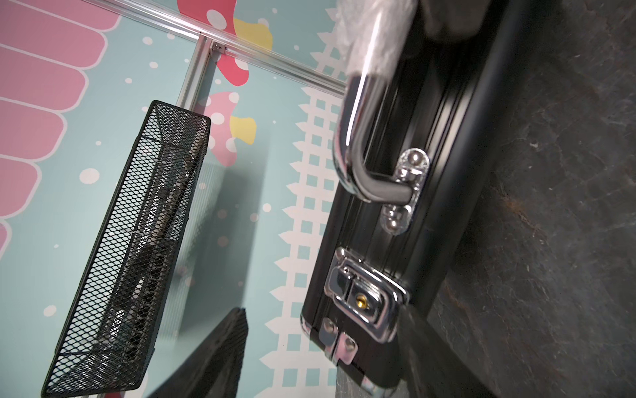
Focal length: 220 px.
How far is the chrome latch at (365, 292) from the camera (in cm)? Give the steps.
True size ≈ 2.7 cm
Endpoints: (348, 316), (380, 272)
Size in the image = sqrt((380 - 348)^2 + (316 - 272)^2) = 54 px
Distance = focal length * true size / size in the image = 220 * 2.7 / 54 = 11.0 cm
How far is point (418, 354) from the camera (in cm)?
6.9
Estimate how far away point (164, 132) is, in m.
0.355
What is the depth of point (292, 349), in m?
0.484
